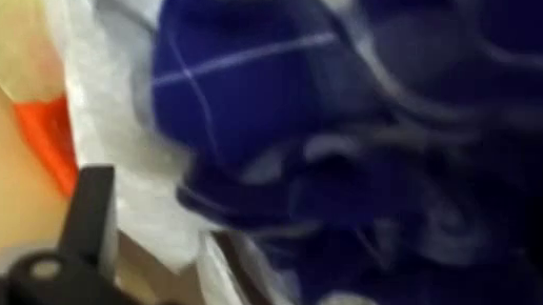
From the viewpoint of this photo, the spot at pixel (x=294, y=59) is 14 centimetres away.
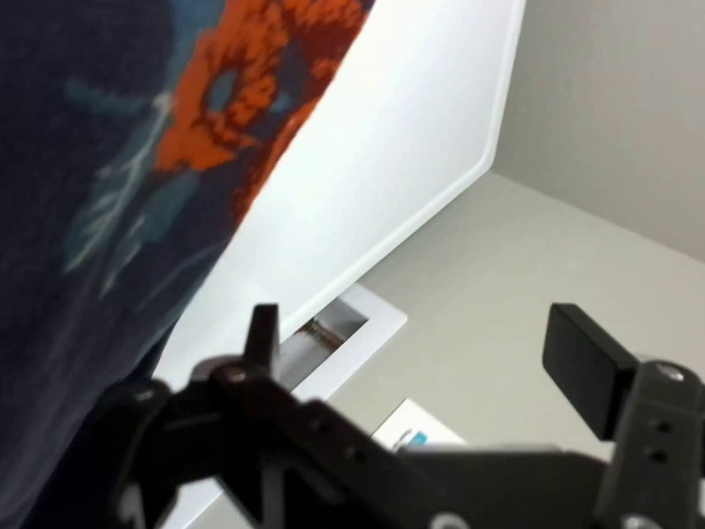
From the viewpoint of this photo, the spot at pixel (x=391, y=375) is 73 centimetres away.
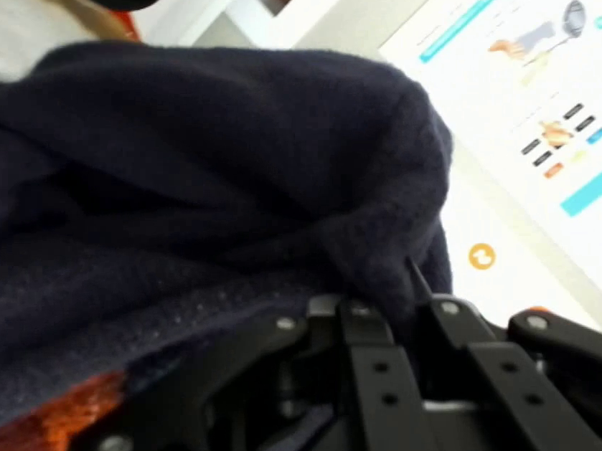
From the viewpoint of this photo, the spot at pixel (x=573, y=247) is 61 centimetres away.
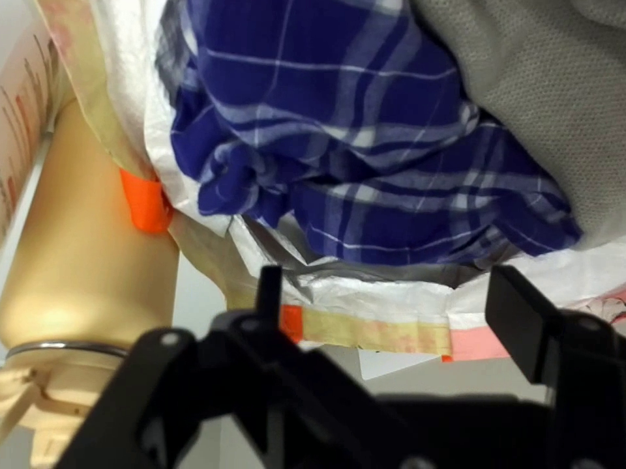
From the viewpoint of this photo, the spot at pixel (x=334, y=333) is 37 centimetres away.
